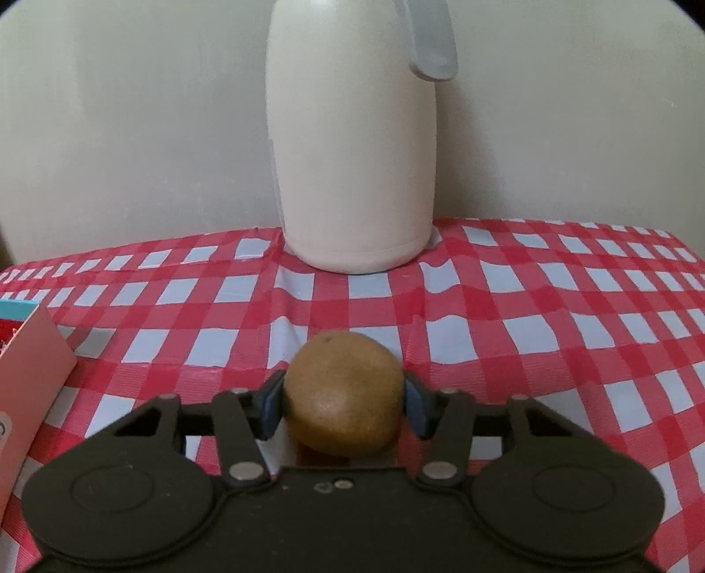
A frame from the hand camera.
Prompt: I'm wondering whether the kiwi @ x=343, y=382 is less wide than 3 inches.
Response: Yes.

